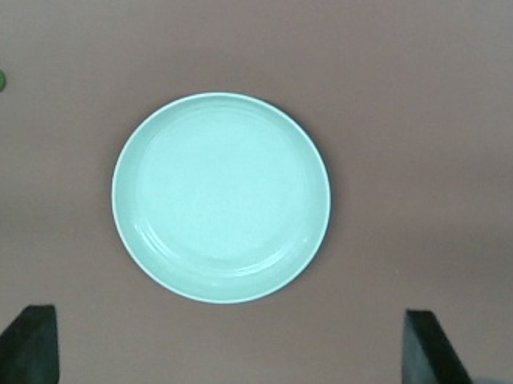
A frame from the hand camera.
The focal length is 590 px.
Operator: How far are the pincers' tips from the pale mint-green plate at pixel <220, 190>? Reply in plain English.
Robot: Roughly 0.391 metres.
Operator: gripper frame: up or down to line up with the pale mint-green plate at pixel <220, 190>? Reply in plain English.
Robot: It's down.
